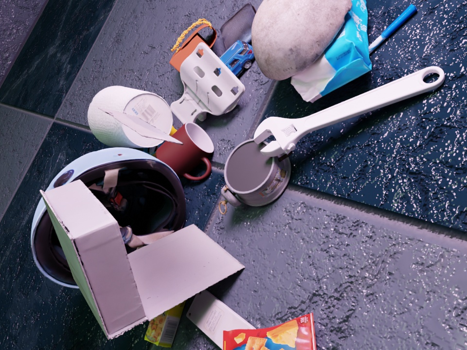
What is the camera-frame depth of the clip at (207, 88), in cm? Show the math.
Opposite edges: (175, 116), (227, 66)
True size across the view ~ 13.6 cm
Size in pixels = sqrt((227 - 175)**2 + (116 - 66)**2) = 72 px
Focal length ~ 450 px
Distance from the camera = focal length * true size / size in pixels = 450 * 13.6 / 72 = 85.0 cm
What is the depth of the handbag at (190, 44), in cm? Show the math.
Opposite edges: (169, 63), (215, 29)
True size across the view ~ 11.9 cm
Size in pixels = sqrt((215 - 169)**2 + (63 - 29)**2) = 57 px
Distance from the camera = focal length * true size / size in pixels = 450 * 11.9 / 57 = 93.9 cm
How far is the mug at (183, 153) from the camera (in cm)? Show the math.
Opposite edges: (172, 135), (210, 174)
True size across the view ~ 10.1 cm
Size in pixels = sqrt((210 - 172)**2 + (174 - 135)**2) = 54 px
Distance from the camera = focal length * true size / size in pixels = 450 * 10.1 / 54 = 84.2 cm
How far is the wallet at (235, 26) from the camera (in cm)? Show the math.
Opposite edges: (249, 3), (249, 43)
True size across the view ~ 8.4 cm
Size in pixels = 43 - 3 = 40 px
Distance from the camera = focal length * true size / size in pixels = 450 * 8.4 / 40 = 94.5 cm
